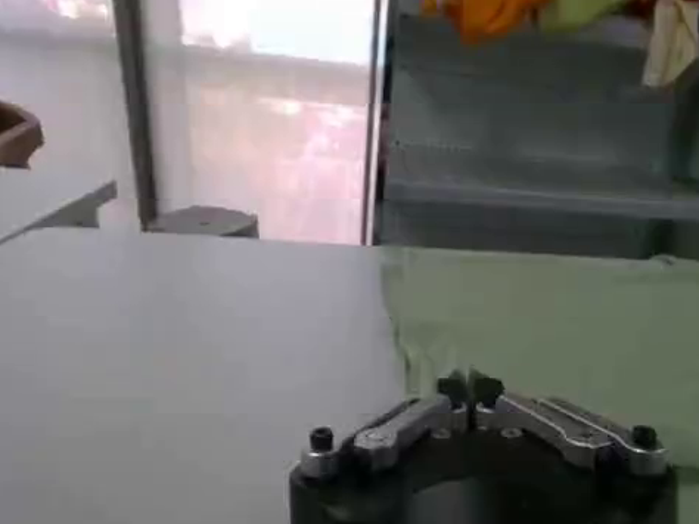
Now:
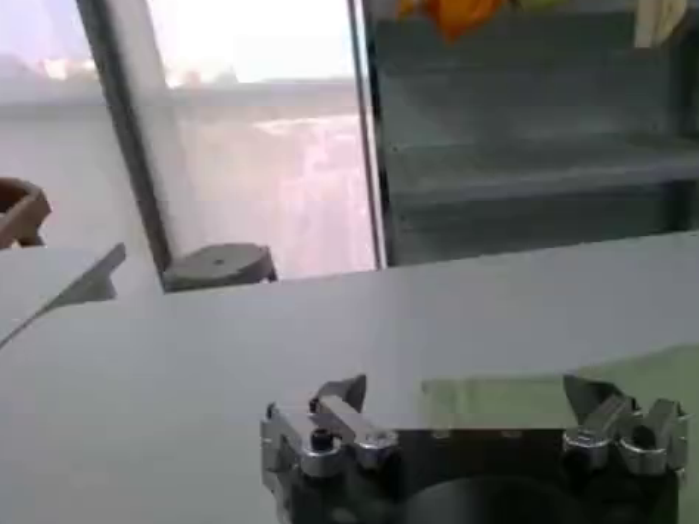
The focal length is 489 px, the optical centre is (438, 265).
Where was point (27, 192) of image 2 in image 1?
[24, 119]
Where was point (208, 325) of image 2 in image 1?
[194, 267]
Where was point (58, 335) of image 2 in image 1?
[44, 253]
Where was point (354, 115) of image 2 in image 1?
[363, 104]
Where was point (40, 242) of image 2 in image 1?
[30, 169]
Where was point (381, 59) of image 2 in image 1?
[398, 54]
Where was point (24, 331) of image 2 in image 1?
[10, 244]
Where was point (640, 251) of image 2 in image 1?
[615, 270]
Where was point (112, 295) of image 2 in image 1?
[99, 228]
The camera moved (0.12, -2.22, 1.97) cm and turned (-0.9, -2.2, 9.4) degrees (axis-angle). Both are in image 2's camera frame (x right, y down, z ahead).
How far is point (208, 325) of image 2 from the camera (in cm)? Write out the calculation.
In image 1: (194, 267)
Lens distortion: small
Corrected for the turn = (194, 267) rotated by (0.9, 2.2, -9.4) degrees = (220, 297)
Disparity in y = 297 − 325 = -28 px
Pixels from centre = 297 − 265 = 32 px
Depth = (focal length × move down − pixels from centre × move ahead) / disparity = (489 × (-2.22) − 32 × 1.97) / (-28) = (-1085.58 − 63.04) / (-28) = -1148.62 / (-28) = 41.0 cm
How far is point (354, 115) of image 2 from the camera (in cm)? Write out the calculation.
In image 1: (363, 104)
Lens distortion: small
Corrected for the turn = (363, 104) rotated by (0.9, 2.2, -9.4) degrees = (356, 109)
Disparity in y = 109 − 115 = -6 px, too small to triangulate
Depth by eye ≈ 145.5 cm
